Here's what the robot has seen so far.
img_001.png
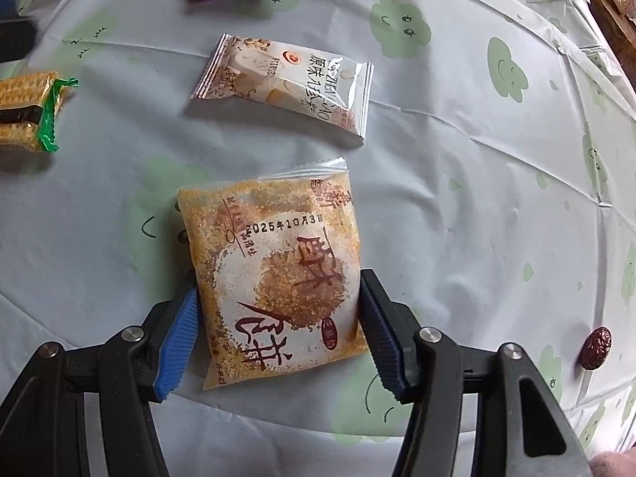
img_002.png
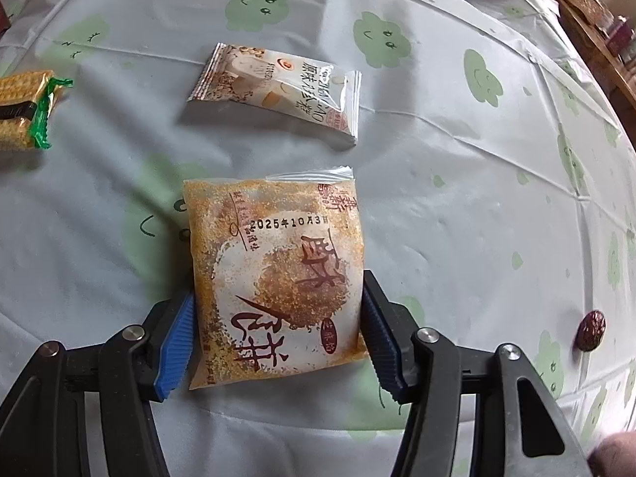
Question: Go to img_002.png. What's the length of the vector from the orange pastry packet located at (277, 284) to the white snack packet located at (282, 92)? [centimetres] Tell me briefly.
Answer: Best guess: 9.3 centimetres.

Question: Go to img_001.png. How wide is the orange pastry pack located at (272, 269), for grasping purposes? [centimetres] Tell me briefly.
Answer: 6.0 centimetres or so.

